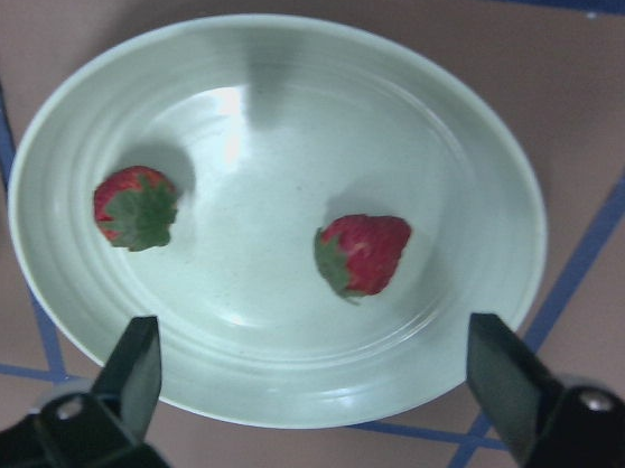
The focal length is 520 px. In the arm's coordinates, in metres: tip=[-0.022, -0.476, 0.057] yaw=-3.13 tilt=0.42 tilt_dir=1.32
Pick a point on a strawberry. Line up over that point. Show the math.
Strawberry: at (357, 250)
Going straight down, the gripper lands at: (323, 216)
Offset right in the image: about 0.014 m
Offset up in the image: about -0.003 m
Image right, in the arm's axes = (cos(yaw), sin(yaw)) = (cos(-3.13), sin(-3.13)) = (-1.000, -0.012)
Image up, in the arm's axes = (-sin(yaw), cos(yaw)) = (0.012, -1.000)
Move = offset right * image right + offset up * image up = 0.014 * (-1.000, -0.012) + (-0.003) * (0.012, -1.000) = (-0.014, 0.003) m
Target = tip + move = (-0.022, -0.476) + (-0.014, 0.003) = (-0.036, -0.473) m
Distance to move = sqrt((-0.014)^2 + 0.003^2) = 0.014 m
Lined up before the move (within 0.02 m)? 0.014 < 0.02, so yes
